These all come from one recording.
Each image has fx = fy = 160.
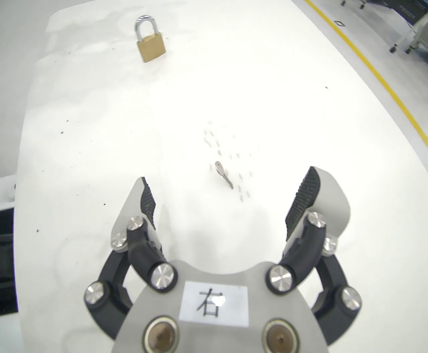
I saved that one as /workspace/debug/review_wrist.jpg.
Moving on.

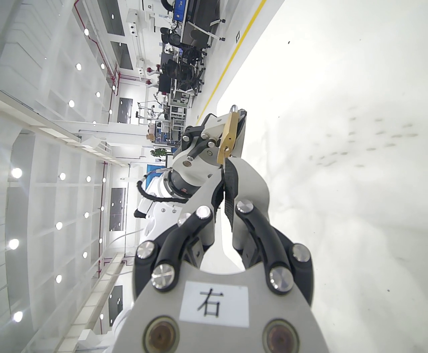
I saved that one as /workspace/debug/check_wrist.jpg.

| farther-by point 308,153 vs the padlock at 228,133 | 8.3 cm. |
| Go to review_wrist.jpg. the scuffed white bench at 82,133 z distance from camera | 22.2 cm. |
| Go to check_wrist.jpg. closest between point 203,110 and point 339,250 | Point 339,250. |
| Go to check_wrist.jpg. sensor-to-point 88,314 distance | 360.3 cm. |
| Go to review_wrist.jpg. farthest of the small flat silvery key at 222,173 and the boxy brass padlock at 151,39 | The boxy brass padlock. |
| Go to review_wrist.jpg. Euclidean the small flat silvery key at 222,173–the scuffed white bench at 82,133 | 21.1 cm. |
